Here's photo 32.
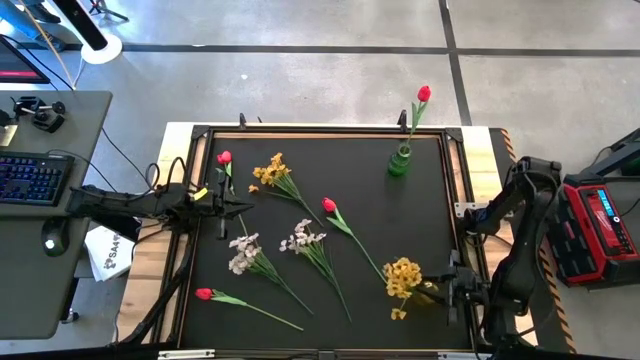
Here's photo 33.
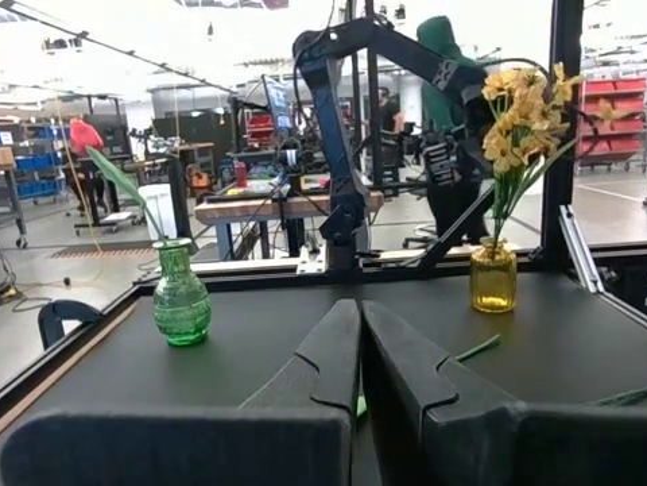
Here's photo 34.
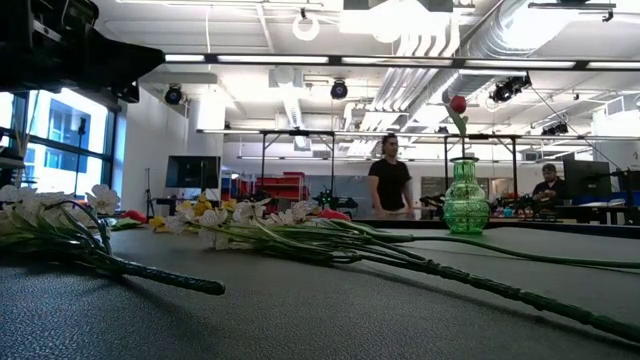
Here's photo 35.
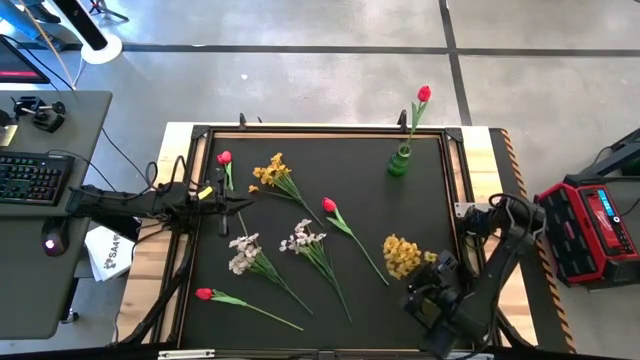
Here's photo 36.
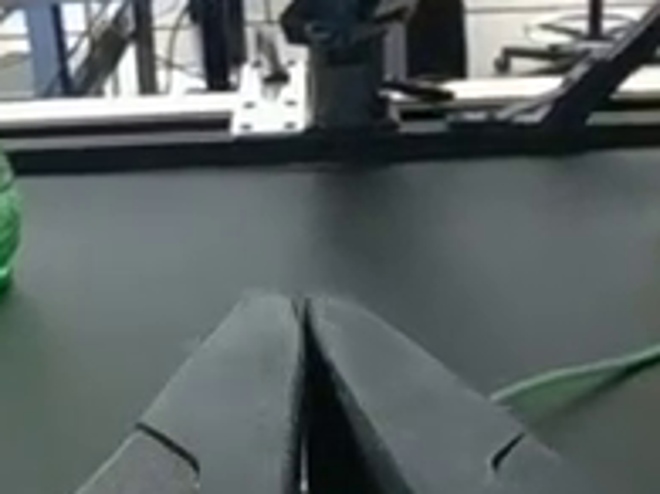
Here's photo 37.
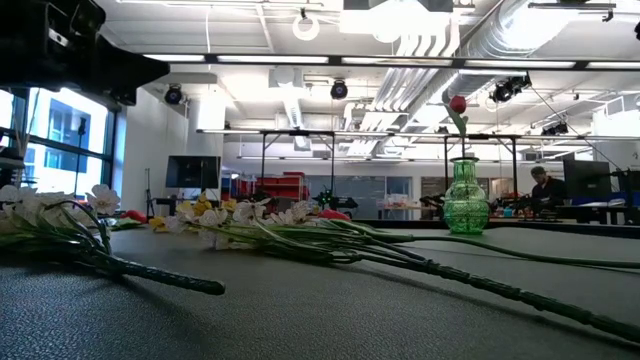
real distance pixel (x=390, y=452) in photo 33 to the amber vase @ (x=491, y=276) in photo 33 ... 56 cm
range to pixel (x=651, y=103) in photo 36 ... 79 cm
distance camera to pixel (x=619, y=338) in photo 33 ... 51 cm
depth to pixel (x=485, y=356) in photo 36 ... 52 cm
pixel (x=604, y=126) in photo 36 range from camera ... 77 cm
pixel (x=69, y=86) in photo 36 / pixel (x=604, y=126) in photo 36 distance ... 140 cm
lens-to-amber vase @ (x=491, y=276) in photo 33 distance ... 59 cm
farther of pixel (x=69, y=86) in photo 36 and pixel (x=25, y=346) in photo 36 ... pixel (x=69, y=86) in photo 36
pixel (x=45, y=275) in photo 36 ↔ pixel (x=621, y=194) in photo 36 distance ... 35 cm
